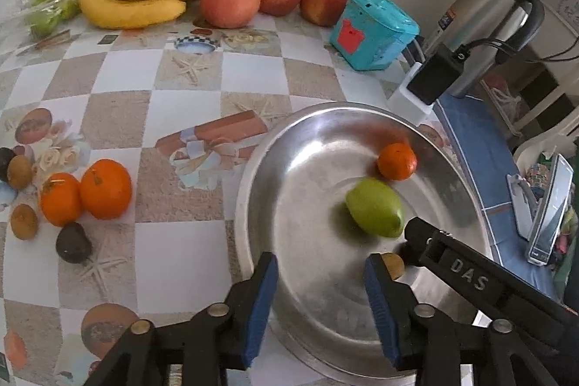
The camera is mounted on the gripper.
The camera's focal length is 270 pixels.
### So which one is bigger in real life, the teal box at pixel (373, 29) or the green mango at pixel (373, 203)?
the teal box

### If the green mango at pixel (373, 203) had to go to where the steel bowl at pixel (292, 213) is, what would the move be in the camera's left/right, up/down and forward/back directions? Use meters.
left 0.059 m, down 0.007 m, forward 0.006 m

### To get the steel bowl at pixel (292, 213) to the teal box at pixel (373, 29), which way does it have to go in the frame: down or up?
up

